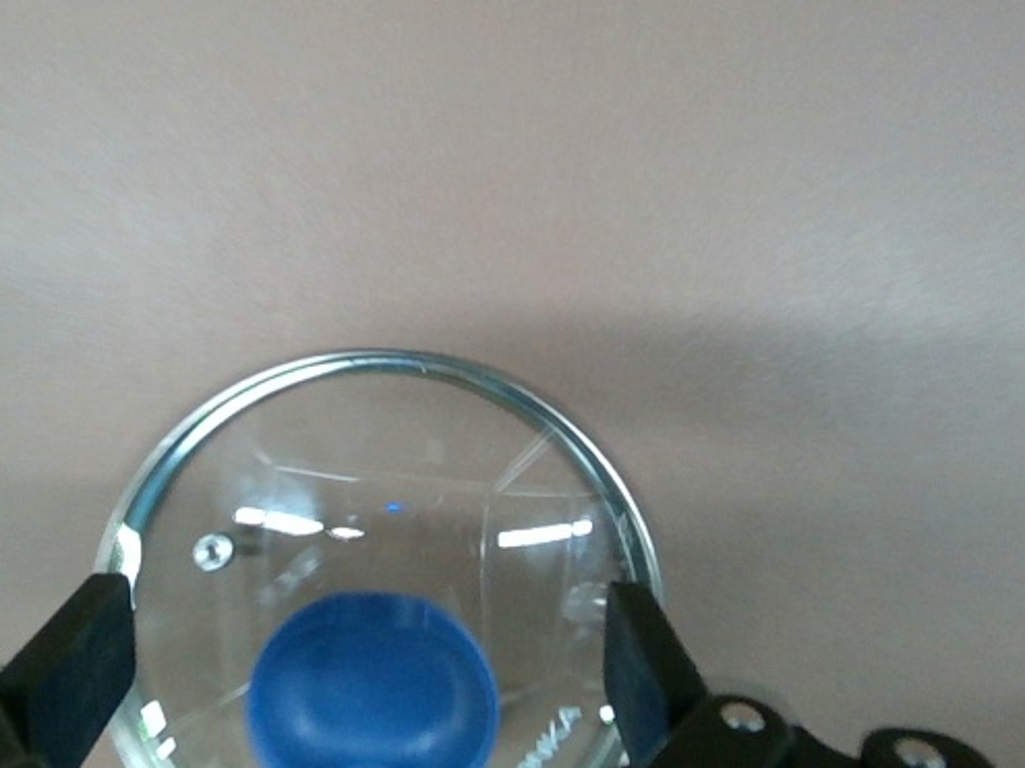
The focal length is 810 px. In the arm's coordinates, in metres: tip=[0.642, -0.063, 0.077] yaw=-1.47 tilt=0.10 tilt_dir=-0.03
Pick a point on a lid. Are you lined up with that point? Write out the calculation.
Lid: at (342, 495)
Going straight down, the gripper lands at: (384, 528)
Error right in the picture ≈ -0.012 m
Error up in the picture ≈ 0.010 m
Picture right, in the arm's axes = (cos(yaw), sin(yaw)) = (cos(-1.47), sin(-1.47)) = (0.101, -0.995)
Picture up, in the arm's axes = (-sin(yaw), cos(yaw)) = (0.995, 0.101)
Move = error right × picture right + error up × picture up = -0.012 × (0.101, -0.995) + 0.010 × (0.995, 0.101) = (0.009, 0.013) m
New position = tip + move = (0.642, -0.063) + (0.009, 0.013) = (0.651, -0.050) m
Length of the move = √(0.009² + 0.013²) = 0.016 m
Lined up (within 0.02 m)? 0.016 < 0.02, so yes
